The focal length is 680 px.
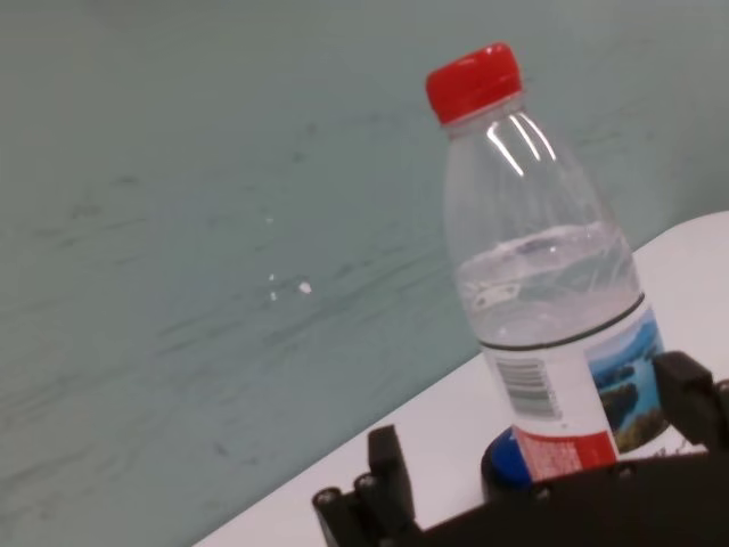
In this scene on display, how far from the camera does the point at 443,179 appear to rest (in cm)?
59.2

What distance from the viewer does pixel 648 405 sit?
0.795 ft

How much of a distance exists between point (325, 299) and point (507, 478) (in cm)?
23.0

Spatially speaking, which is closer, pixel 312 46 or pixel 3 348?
pixel 3 348

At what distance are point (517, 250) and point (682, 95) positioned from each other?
646 millimetres

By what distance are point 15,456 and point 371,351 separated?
259mm

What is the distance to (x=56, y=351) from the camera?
1.399 ft

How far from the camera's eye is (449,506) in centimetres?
40.3

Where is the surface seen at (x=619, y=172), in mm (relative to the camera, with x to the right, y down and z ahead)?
(256, -118, 717)

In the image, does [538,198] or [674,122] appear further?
[674,122]

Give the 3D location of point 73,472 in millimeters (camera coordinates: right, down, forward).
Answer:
(-187, 116, 431)

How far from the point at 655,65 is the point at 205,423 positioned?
0.60 m

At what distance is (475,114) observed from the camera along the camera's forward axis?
239 mm

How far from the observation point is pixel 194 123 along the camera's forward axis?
1.556 ft

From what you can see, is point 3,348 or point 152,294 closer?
point 3,348

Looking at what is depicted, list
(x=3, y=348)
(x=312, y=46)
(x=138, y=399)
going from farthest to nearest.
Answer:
1. (x=312, y=46)
2. (x=138, y=399)
3. (x=3, y=348)

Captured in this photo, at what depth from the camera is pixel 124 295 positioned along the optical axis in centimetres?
44.9

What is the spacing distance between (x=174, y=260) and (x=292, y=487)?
0.597 ft

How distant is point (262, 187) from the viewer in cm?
50.2

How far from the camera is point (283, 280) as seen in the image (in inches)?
20.06

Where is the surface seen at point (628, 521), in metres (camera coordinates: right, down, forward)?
(0.047, 0.043, 0.128)

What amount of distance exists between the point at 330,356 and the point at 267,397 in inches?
2.36

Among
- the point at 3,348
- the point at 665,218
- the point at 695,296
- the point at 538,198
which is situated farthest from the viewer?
the point at 665,218
